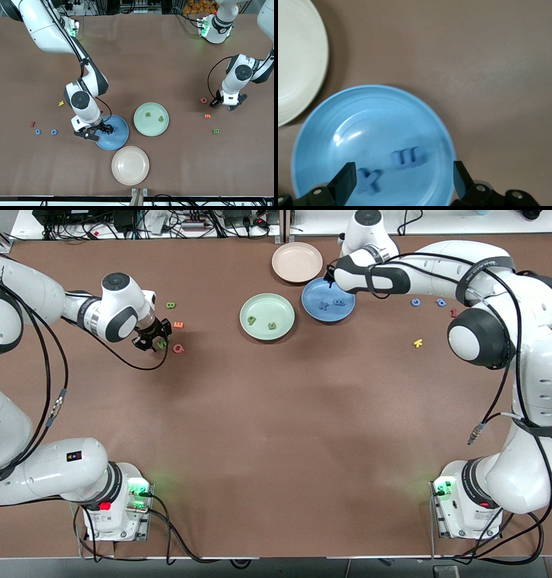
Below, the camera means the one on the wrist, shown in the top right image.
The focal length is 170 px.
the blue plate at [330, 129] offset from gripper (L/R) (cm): left: 10
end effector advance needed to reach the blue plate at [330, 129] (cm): 6
